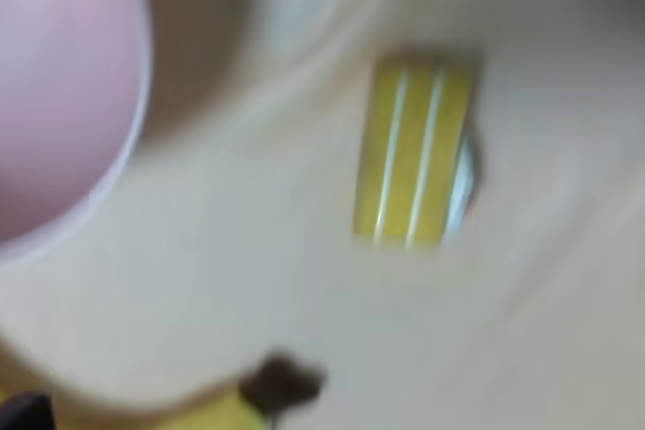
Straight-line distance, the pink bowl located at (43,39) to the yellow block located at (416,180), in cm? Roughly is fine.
14

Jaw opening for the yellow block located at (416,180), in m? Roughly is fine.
0.04

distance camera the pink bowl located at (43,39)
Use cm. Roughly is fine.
26

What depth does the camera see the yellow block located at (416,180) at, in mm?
258

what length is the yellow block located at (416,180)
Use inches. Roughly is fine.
3

